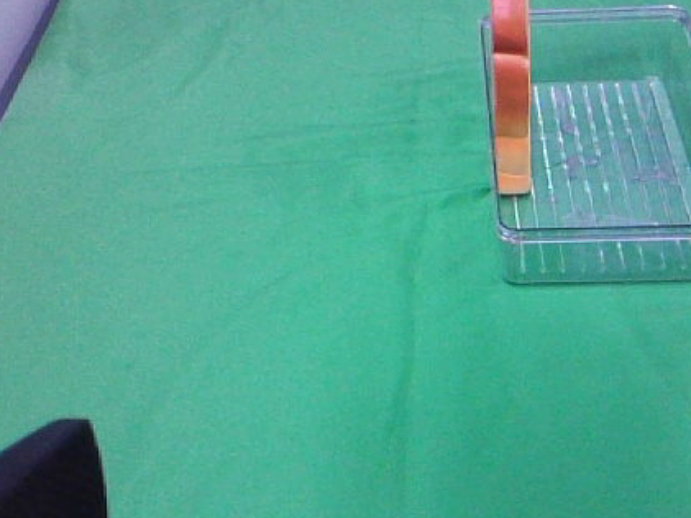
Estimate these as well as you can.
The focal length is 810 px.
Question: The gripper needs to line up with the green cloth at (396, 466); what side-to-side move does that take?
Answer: Left 8 mm

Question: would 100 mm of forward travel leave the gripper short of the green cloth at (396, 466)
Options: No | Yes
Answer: Yes

